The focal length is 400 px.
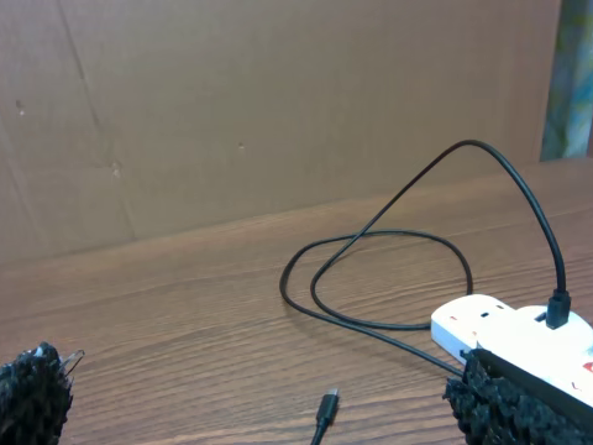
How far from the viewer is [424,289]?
1.348 feet

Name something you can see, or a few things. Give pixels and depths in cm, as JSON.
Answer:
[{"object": "socket", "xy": [508, 326], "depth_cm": 27.9}]

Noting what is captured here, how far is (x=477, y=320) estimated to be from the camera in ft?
1.066

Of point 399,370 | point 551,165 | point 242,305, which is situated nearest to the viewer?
point 399,370

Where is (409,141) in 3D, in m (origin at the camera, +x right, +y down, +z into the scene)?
(0.174, -0.125, 0.631)

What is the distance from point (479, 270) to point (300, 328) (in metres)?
0.198

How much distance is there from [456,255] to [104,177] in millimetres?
495

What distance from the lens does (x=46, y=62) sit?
51.3cm

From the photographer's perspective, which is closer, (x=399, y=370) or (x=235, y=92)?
(x=399, y=370)

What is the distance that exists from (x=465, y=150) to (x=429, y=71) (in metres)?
0.140

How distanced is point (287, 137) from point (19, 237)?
449 millimetres

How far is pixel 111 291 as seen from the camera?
495 millimetres

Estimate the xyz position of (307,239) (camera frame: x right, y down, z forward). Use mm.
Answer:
(13, 23, 544)

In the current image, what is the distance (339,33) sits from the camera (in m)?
0.554

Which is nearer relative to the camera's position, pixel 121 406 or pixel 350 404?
pixel 350 404

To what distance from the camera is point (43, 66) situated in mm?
515

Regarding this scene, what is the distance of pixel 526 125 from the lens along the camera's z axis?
0.649 meters

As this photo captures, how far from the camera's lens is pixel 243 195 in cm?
62.6
